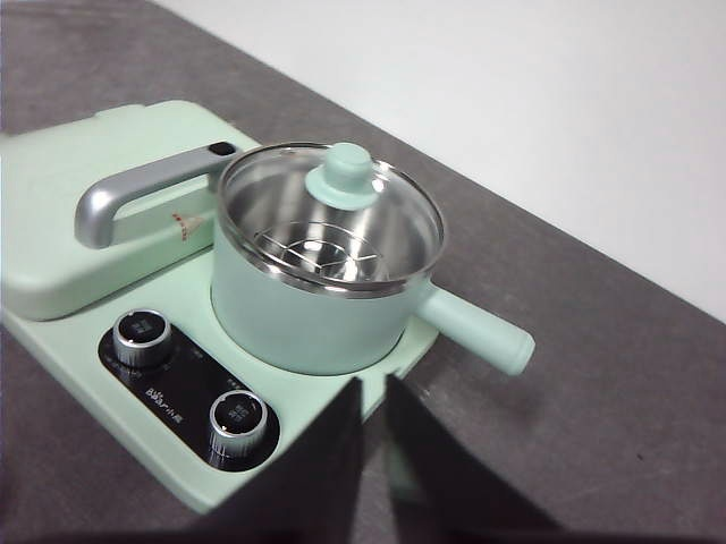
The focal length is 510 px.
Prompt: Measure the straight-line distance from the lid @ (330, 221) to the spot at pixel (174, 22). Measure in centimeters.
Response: Best guess: 69.5 centimeters.

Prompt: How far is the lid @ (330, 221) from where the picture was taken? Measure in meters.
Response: Roughly 0.405 meters.

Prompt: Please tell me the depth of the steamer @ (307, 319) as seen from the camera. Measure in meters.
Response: Approximately 0.316 meters.

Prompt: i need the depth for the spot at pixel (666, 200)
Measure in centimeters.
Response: Its depth is about 61.7 centimeters.

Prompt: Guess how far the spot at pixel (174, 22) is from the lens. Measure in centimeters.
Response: Around 89.0 centimeters.

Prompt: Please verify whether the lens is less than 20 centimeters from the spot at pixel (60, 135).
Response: No.

